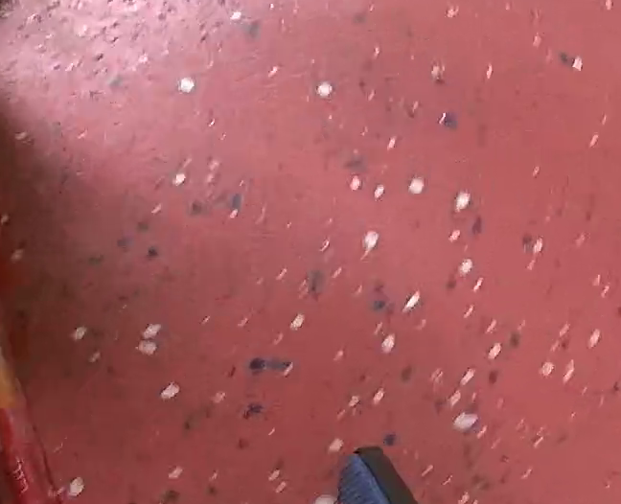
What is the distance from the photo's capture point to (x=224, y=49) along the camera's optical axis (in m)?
0.12

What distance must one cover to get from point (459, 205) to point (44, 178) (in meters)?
0.09

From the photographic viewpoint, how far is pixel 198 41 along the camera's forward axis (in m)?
0.12

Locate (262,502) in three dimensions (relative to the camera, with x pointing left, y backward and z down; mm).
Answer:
(8, -113, 51)

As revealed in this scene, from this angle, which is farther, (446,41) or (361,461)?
(446,41)

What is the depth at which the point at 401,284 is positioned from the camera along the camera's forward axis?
0.12m

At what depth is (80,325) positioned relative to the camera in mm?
110

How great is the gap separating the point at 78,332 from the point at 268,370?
0.127 ft

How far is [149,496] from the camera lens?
10.9 cm

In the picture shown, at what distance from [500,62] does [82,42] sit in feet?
0.32

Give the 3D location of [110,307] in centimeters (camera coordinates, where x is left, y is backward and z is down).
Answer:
(3.9, -11.1, 1.1)

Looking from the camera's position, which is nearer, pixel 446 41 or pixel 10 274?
pixel 10 274

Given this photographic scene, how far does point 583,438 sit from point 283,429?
0.08m

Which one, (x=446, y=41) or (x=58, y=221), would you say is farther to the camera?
(x=446, y=41)

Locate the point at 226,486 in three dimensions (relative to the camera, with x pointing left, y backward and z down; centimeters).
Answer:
(1.6, -11.2, 4.7)

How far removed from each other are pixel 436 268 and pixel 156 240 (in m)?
0.06

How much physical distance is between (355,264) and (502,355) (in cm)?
4.0

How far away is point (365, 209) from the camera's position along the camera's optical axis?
0.407ft

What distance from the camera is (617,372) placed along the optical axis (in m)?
0.14

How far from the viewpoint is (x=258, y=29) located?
0.12 meters

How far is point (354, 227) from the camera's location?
12.3cm
